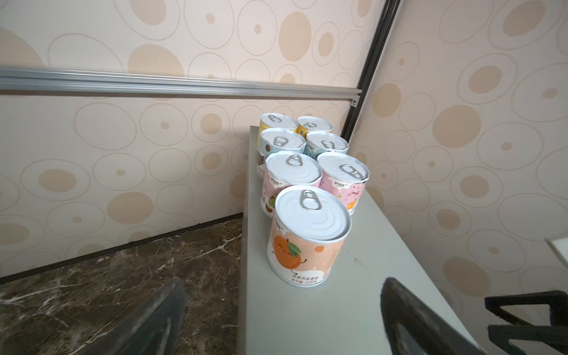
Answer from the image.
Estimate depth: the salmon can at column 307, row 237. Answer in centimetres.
It's about 16.8 cm away.
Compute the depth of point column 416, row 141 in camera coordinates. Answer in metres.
Roughly 0.635 m.
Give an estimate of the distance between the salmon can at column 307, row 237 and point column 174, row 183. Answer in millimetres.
Roughly 541 mm in a straight line.
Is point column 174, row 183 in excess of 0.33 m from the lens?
yes
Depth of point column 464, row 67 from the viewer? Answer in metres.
Estimated at 0.516 m.
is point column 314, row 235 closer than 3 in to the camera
no
